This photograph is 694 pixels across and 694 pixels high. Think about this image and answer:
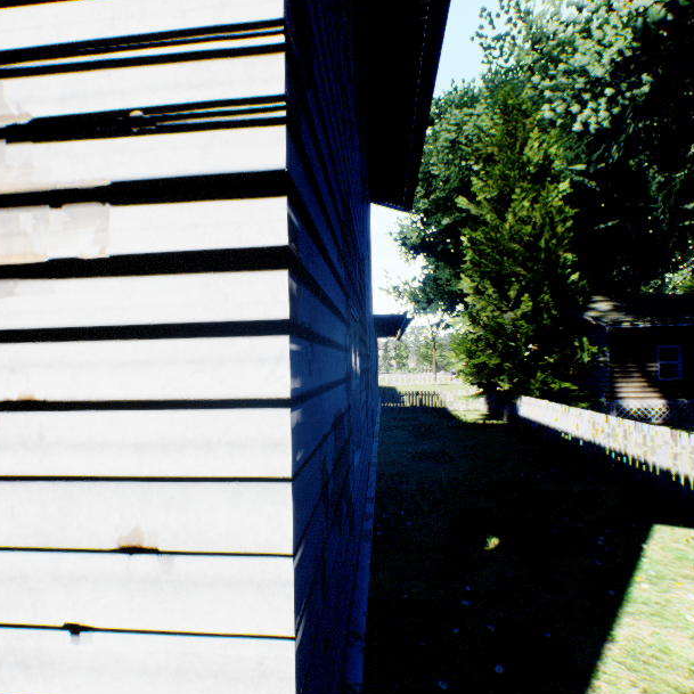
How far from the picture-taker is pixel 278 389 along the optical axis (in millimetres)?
1124

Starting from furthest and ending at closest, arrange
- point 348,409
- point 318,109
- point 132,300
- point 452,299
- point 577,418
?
1. point 452,299
2. point 577,418
3. point 348,409
4. point 318,109
5. point 132,300

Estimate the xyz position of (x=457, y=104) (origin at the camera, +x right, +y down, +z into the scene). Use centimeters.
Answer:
(1154, -2521, 3835)

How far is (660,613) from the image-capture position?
418 centimetres

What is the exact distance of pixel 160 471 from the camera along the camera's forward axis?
1.15m

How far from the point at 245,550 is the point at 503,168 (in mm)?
19290

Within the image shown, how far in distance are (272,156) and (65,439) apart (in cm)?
113

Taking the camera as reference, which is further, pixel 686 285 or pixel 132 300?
pixel 686 285

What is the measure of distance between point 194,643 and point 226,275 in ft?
3.75

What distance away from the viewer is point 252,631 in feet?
3.60

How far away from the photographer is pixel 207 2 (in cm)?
121

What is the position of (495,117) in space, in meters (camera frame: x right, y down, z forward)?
(12.07, -18.58, 29.91)

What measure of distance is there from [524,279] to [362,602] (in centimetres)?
1538

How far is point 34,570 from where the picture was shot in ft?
3.85

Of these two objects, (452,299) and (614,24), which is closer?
(614,24)

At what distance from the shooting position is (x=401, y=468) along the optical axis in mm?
10291

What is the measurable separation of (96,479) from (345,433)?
5.60 feet

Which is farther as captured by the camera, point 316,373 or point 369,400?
point 369,400

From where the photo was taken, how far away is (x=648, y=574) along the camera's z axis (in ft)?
16.2

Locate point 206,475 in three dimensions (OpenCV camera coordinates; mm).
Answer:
(-435, 402, 1131)

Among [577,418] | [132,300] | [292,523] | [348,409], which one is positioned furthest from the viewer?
[577,418]

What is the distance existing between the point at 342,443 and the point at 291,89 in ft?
6.34

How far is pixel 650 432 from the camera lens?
8001mm
